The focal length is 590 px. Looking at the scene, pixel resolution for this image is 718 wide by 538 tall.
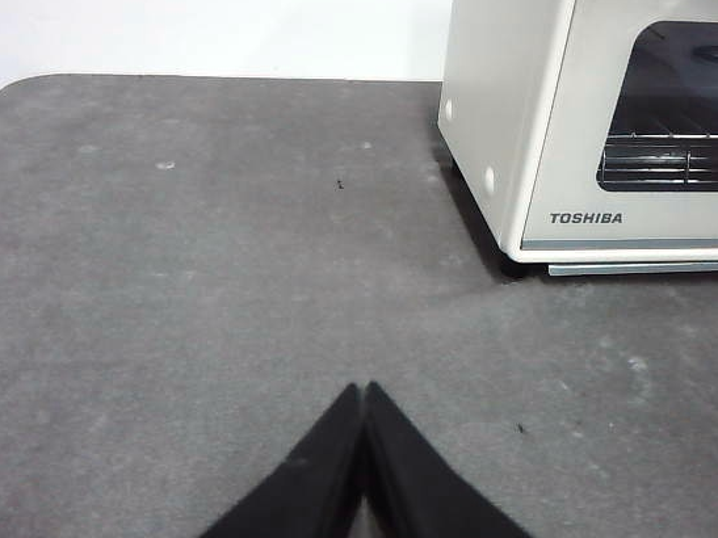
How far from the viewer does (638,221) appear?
1.100 feet

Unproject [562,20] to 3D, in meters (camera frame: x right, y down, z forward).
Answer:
(0.092, -0.112, 0.266)

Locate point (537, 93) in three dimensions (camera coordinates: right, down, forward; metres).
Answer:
(0.087, -0.085, 0.288)

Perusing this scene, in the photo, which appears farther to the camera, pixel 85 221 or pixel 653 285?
pixel 85 221

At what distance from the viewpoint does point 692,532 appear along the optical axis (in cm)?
23.6

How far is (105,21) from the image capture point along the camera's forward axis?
0.656 m

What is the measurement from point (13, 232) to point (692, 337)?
1.392 ft

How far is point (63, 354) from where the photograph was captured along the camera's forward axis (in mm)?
305

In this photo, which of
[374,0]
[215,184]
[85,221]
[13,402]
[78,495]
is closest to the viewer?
[78,495]

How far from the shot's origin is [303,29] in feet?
2.225

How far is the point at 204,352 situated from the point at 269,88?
44.3 cm

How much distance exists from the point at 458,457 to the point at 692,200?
19.9cm

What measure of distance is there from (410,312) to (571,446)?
0.371 feet

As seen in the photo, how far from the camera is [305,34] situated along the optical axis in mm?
681

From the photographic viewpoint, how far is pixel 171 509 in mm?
236

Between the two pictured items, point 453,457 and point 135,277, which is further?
point 135,277

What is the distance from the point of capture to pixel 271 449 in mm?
261

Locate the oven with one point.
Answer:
[618,97]
